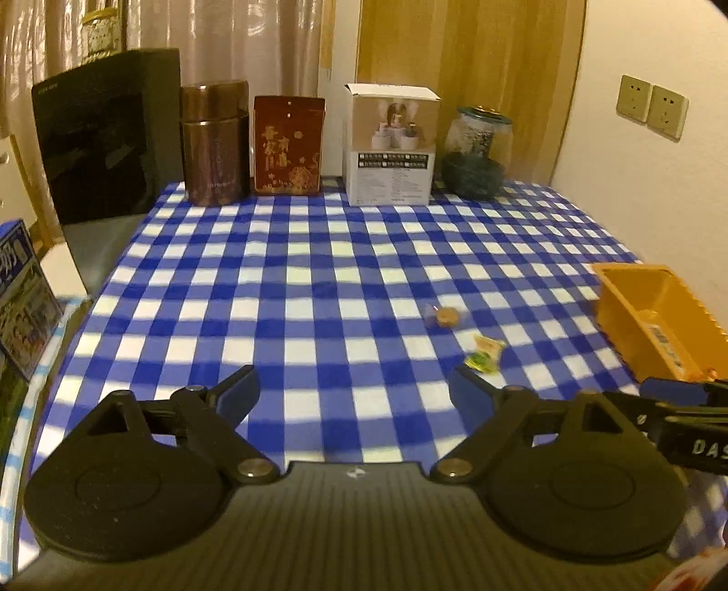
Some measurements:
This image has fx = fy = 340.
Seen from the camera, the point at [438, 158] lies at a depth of 614 mm.
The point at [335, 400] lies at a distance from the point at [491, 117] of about 510 mm.
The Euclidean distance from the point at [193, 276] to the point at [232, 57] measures 1204 mm.
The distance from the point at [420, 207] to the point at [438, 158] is 158 mm.
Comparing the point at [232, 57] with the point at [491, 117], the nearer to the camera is the point at [491, 117].
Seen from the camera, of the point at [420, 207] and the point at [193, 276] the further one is the point at [420, 207].
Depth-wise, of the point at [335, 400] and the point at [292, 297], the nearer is the point at [335, 400].
